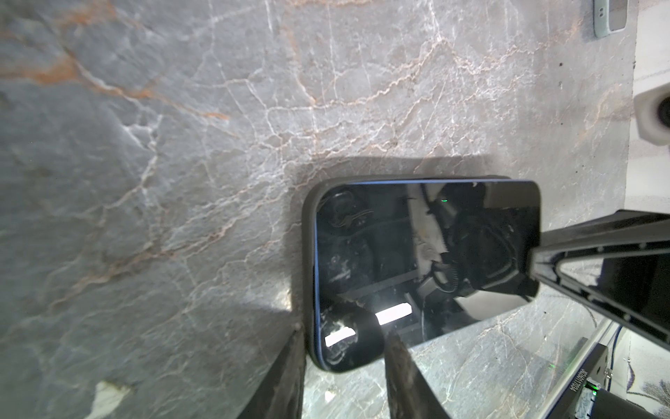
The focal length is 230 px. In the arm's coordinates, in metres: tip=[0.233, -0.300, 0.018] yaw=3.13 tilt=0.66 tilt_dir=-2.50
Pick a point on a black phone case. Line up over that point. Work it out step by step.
Black phone case: at (309, 253)
Where the gripper would land: (340, 341)
Gap right in the image ≈ -0.011 m
Gap up in the image ≈ 0.035 m
Image right, in the arm's axes = (cos(yaw), sin(yaw)) = (cos(3.13), sin(3.13)) = (-1.000, 0.012)
Image up, in the arm's axes = (-sin(yaw), cos(yaw)) = (-0.012, -1.000)
Move = gap right × image right + gap up × image up = -0.011 × (-1.000, 0.012) + 0.035 × (-0.012, -1.000) = (0.011, -0.035) m
Goal = tip + move = (0.233, -0.300) + (0.011, -0.035) = (0.244, -0.335) m
Length of the move = √(0.011² + (-0.035)²) = 0.037 m
Lined up already (within 0.02 m)? 0.037 ≥ 0.02, so no
